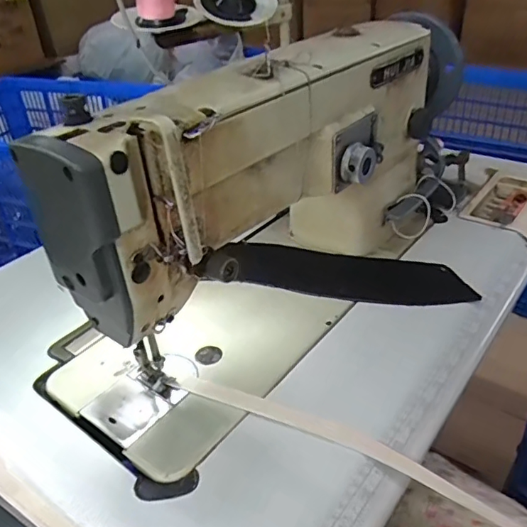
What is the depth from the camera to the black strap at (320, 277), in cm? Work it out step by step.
Opposite edges: (200, 262), (482, 297)
Physical size across the view ≈ 31.3 cm
Size in the image = √((482 - 200)² + (297 - 262)²) = 284 px
Focal length ≈ 510 px
Distance = focal length · physical size / size in the image = 510 · 31.3 / 284 = 56.2 cm
